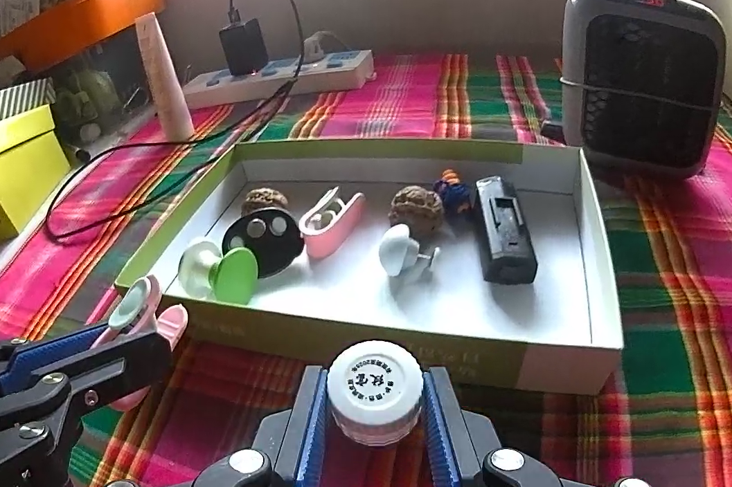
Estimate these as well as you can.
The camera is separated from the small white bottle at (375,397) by 11.0 centimeters.
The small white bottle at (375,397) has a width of 2.6 centimeters.
